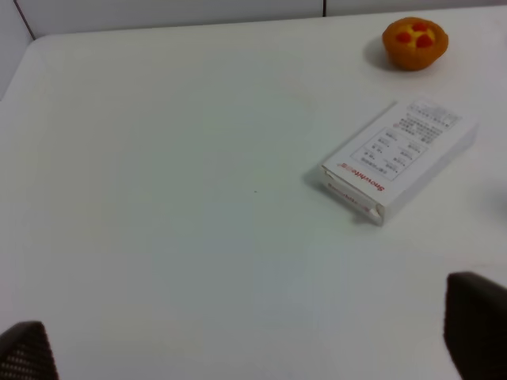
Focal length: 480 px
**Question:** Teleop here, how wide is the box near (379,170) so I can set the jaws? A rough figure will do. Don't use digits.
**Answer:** Eight centimetres.

